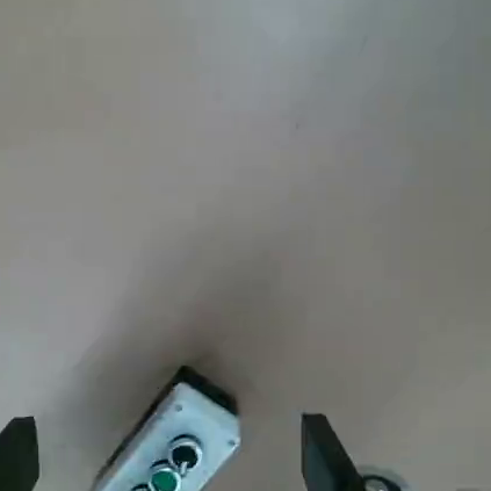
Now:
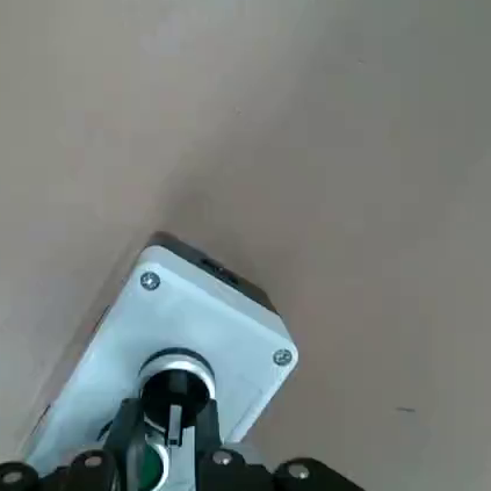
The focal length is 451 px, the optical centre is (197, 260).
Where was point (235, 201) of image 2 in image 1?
[223, 354]
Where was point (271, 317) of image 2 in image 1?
[230, 421]
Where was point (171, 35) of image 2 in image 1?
[196, 279]
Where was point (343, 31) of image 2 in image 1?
[279, 283]
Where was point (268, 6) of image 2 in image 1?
[244, 269]
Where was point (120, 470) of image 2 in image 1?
on the gripper
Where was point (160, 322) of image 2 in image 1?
[181, 423]
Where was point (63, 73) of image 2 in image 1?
[144, 291]
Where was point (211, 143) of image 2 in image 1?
[213, 327]
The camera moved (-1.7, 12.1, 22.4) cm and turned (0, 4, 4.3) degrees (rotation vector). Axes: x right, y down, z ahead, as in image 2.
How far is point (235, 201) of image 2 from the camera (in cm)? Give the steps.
In image 1: (223, 354)
Lens distortion: small
Corrected for the turn = (223, 354) rotated by (0, -4, -4.3) degrees = (198, 353)
Disparity in y = 353 - 201 = 152 px
Pixels from centre = 353 - 260 = 93 px
Depth = (focal length · move down - pixels from centre · move ahead) / disparity = (451 · 12.1 - 93 · 22.4) / 152 = (5457.1 - 2083.2) / 152 = 3373.9 / 152 = 22.2 cm
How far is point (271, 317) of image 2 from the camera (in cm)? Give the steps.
In image 1: (230, 421)
Lens distortion: small
Corrected for the turn = (230, 421) rotated by (0, -4, -4.3) degrees = (210, 419)
Disparity in y = 419 - 317 = 102 px
Pixels from centre = 419 - 260 = 159 px
Depth = (focal length · move down - pixels from centre · move ahead) / disparity = (451 · 12.1 - 159 · 22.4) / 102 = (5457.1 - 3561.6) / 102 = 1895.5 / 102 = 18.6 cm
